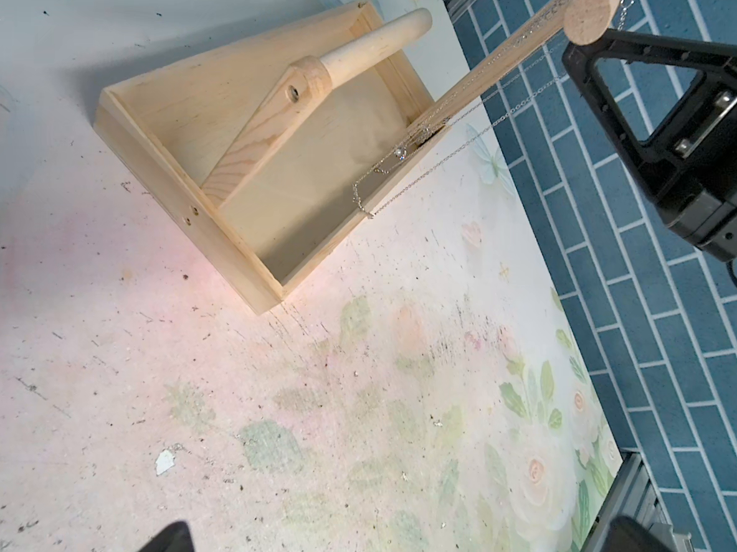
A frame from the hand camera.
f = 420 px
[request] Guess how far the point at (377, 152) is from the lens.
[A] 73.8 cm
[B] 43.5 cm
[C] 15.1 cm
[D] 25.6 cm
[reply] [B]
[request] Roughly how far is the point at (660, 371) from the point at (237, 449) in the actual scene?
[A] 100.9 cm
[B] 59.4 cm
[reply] [B]
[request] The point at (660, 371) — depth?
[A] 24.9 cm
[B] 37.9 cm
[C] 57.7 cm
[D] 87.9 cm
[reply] [C]
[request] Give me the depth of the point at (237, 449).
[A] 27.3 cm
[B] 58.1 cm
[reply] [A]
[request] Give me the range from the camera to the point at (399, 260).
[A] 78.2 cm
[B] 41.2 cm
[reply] [B]
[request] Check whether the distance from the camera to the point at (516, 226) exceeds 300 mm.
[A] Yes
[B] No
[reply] [A]
